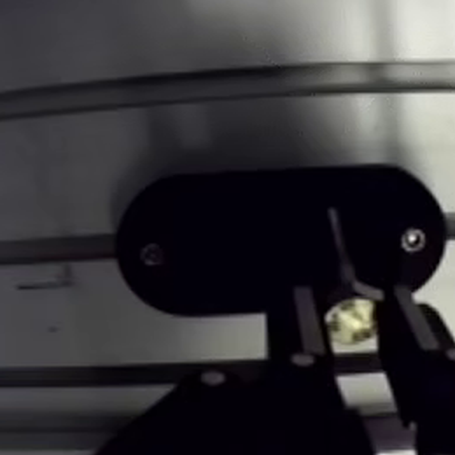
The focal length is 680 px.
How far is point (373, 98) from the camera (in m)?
0.199
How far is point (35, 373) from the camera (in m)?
0.242
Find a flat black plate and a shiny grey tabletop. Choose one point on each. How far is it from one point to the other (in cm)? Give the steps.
Flat black plate: at (230, 237), depth ≈ 20.6 cm
Shiny grey tabletop: at (370, 20), depth ≈ 19.0 cm
Offset in the image plane ≈ 7.7 cm
Depth offset = 20.6 - 19.0 = 1.6 cm
Total distance = √(offset in the image plane² + depth offset²) = √(7.7² + 1.6²) = 7.9 cm
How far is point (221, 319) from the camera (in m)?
0.227
